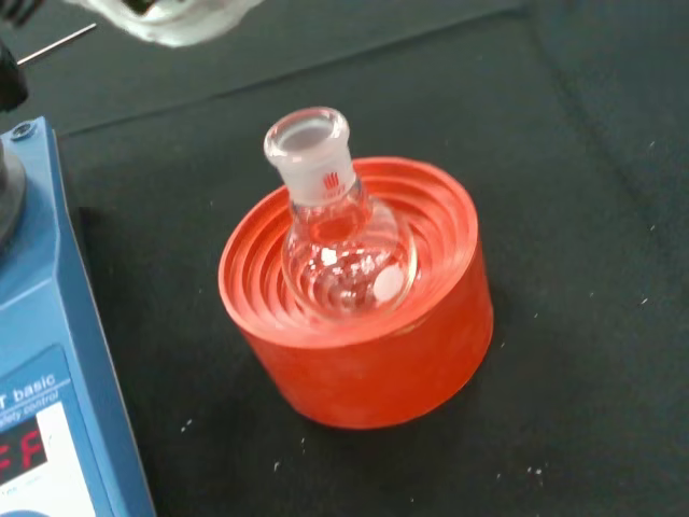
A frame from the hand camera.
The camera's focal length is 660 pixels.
> Camera-to-red ribbed stand seen at <365, 346> range (meters)? Return JSON.
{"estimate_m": 0.200}
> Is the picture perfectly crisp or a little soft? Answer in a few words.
A little soft
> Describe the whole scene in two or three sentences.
A clear round-bottomed glass flask rests in a red ring-shaped stand with ribbed inner steps, on a dark surface scattered with small pale specks. Part of a blue device with a red digital display is visible at the left edge. A white object is partly in view at the top.
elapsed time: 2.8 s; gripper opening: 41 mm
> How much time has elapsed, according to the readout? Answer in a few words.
2.8 s
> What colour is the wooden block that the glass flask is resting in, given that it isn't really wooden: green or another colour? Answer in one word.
Red
